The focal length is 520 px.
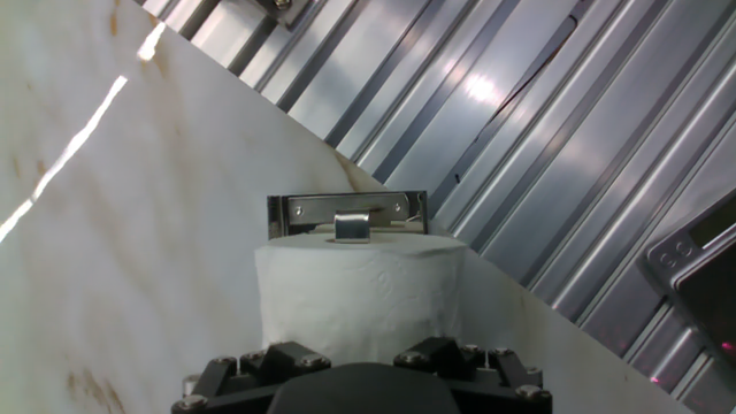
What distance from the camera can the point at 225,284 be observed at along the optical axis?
0.34 meters

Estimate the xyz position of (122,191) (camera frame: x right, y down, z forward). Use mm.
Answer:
(-164, -7, 344)

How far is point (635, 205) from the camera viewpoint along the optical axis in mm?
340

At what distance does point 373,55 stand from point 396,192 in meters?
0.09

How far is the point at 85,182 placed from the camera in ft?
1.13

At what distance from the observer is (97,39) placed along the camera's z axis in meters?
0.34

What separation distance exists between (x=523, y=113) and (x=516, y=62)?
0.03 m

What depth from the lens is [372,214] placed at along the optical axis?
0.33m

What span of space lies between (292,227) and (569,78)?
20.5 centimetres

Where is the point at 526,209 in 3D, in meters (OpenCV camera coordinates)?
(0.102, 0.005, 0.342)

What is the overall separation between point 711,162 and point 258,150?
0.30 metres

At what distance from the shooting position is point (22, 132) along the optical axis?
0.34 metres

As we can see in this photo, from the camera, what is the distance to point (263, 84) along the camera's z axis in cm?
34.4

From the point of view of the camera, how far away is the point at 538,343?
13.42 inches
